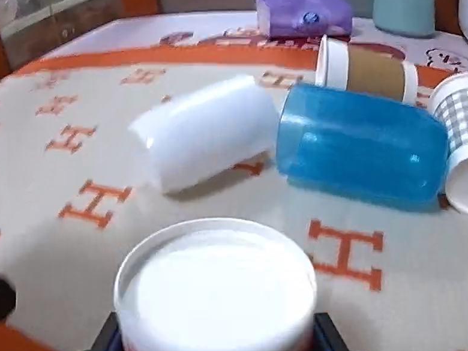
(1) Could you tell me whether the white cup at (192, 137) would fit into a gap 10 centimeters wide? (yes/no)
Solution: Yes
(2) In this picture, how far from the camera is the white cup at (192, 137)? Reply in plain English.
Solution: Relative to the camera, the white cup at (192, 137) sits at a depth of 222 millimeters.
